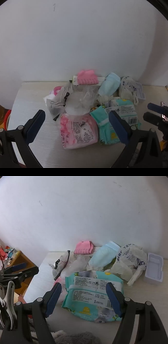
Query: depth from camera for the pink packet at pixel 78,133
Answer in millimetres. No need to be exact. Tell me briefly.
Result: Maybe 207 mm.
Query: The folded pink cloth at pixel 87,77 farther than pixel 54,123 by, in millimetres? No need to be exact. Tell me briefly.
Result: 85 mm behind.
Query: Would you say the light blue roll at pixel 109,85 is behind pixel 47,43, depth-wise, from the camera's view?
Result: yes
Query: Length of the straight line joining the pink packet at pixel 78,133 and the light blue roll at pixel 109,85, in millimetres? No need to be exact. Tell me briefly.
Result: Close to 200 mm.
